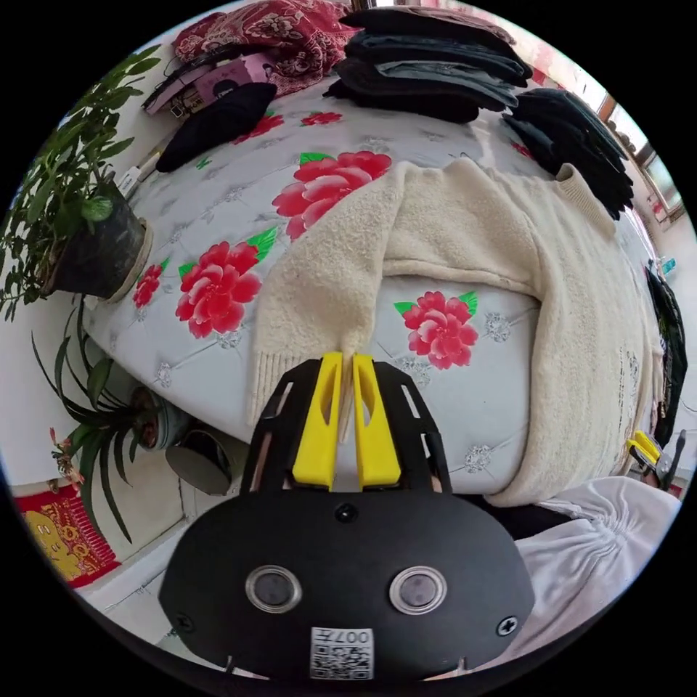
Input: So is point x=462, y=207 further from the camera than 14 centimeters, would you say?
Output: yep
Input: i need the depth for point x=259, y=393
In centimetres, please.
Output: approx. 20.4 centimeters
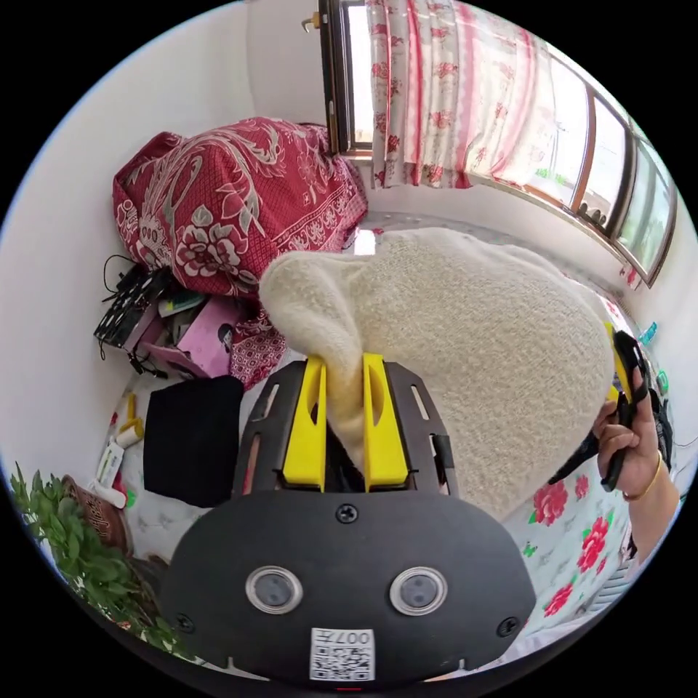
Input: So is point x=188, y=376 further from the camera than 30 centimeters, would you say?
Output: yep
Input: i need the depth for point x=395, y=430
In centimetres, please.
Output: approx. 7.8 centimeters
